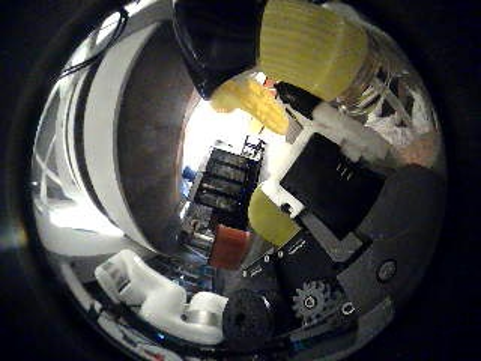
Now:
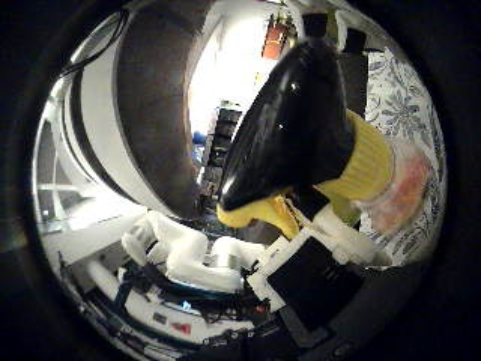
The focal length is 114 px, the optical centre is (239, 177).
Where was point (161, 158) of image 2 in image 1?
[147, 186]
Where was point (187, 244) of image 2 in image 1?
[163, 295]
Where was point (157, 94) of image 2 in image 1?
[157, 121]
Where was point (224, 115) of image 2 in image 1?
[217, 154]
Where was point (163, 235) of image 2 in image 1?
[137, 279]
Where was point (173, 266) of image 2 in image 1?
[148, 315]
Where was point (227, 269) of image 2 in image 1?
[207, 327]
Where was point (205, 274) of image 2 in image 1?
[182, 328]
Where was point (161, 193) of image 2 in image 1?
[141, 222]
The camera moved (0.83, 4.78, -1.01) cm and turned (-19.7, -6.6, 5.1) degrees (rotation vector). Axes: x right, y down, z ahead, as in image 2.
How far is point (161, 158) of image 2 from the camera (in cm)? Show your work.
Match in image 1: (147, 186)
Lens distortion: too large to triangulate
Depth ≈ 206.3 cm
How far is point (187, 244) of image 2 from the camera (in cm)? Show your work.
Match in image 1: (163, 295)
Lens distortion: too large to triangulate
Depth ≈ 26.8 cm
